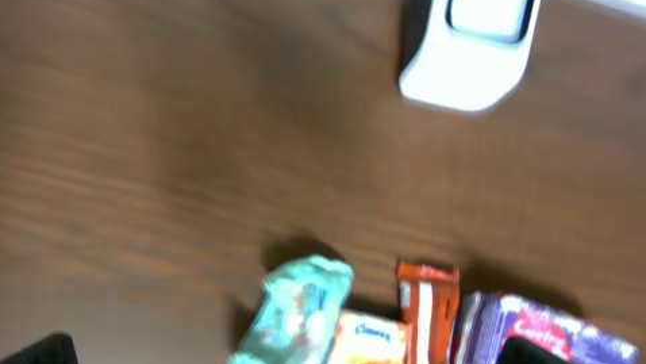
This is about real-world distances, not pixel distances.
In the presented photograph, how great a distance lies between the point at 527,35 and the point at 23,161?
0.378m

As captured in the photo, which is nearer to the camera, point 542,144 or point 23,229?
point 23,229

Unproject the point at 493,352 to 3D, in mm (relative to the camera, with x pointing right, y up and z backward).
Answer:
(113, -114, -296)

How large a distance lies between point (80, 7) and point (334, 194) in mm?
239

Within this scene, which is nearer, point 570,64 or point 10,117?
point 10,117

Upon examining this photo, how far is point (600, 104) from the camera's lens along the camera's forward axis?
46.3 centimetres

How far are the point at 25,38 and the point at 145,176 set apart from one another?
133mm

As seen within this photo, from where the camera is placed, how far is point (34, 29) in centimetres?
30.5

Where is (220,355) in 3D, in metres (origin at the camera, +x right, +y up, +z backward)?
(-0.071, -0.120, -0.293)

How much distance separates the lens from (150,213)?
0.988 ft

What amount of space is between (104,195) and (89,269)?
0.052 meters

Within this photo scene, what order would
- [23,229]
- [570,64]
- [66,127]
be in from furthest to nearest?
[570,64] → [66,127] → [23,229]

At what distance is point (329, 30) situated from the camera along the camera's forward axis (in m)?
0.384

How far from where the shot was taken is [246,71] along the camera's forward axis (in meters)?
0.350

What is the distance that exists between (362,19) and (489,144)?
0.158 metres

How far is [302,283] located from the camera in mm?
283

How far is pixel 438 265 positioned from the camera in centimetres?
36.3

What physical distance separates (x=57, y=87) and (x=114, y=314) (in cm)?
16.6

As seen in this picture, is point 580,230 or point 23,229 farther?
point 580,230

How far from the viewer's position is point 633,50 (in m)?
0.496

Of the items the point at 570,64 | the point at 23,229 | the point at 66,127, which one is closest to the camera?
the point at 23,229

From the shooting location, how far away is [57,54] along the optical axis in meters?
0.306

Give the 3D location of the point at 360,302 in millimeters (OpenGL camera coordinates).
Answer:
(28, -92, -334)
